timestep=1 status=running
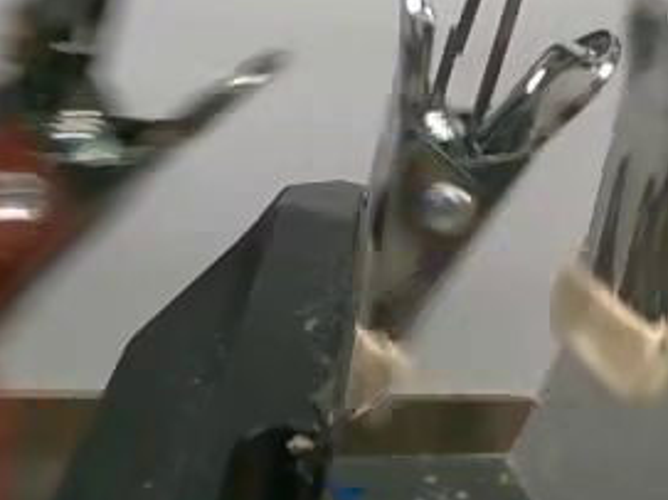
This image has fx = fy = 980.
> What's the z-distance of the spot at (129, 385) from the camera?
The camera sees the spot at (129, 385) at a depth of 70 millimeters.
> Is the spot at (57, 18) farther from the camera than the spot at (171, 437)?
Yes.
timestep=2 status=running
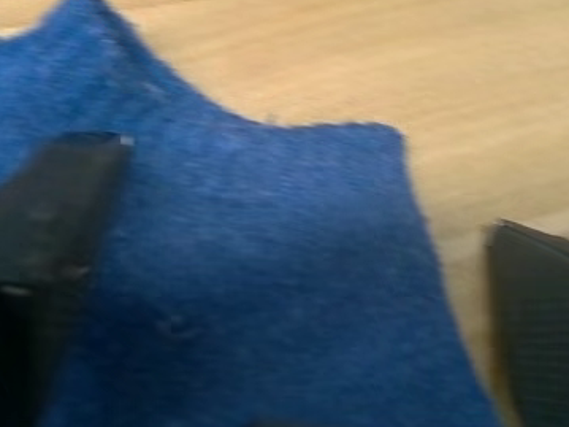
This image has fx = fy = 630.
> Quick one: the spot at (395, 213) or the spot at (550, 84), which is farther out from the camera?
Comparing the spot at (395, 213) and the spot at (550, 84), the more distant object is the spot at (550, 84).
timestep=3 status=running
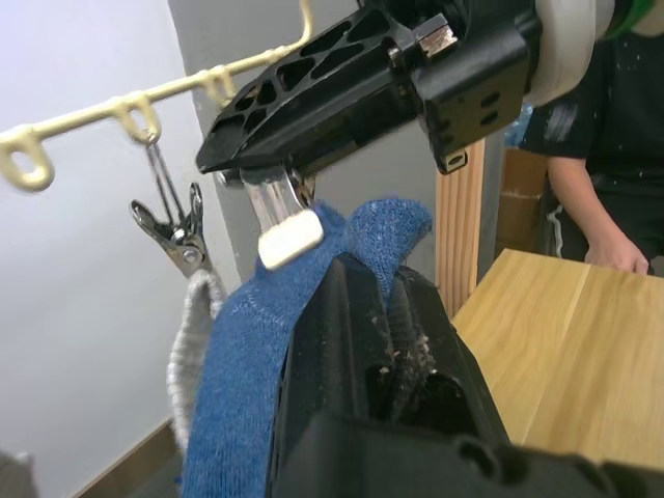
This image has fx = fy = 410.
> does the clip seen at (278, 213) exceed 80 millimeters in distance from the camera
Yes.
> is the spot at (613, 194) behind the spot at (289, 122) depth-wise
Yes.
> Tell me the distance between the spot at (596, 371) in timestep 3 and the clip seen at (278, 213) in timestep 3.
As the crow flies, the spot at (596, 371) in timestep 3 to the clip seen at (278, 213) in timestep 3 is 348 millimeters.
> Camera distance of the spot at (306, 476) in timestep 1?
Looking through the camera, the spot at (306, 476) in timestep 1 is about 67 millimeters away.
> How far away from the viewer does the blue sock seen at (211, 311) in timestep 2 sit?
The blue sock seen at (211, 311) in timestep 2 lies at roughly 94 millimeters from the camera.
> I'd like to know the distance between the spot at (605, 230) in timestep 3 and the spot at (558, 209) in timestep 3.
The estimated distance from the spot at (558, 209) in timestep 3 to the spot at (605, 230) in timestep 3 is 122 millimeters.
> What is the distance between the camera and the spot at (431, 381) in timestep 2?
The estimated depth of the spot at (431, 381) in timestep 2 from the camera is 94 millimeters.
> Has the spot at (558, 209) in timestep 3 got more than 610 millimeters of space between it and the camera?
Yes.
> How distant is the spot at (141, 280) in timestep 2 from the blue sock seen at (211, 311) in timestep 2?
The straight-line distance between the blue sock seen at (211, 311) in timestep 2 and the spot at (141, 280) in timestep 2 is 11 millimeters.
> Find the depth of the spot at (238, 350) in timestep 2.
From the lens, the spot at (238, 350) in timestep 2 is about 92 millimeters away.
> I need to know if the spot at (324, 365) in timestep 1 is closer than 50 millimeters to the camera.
No.
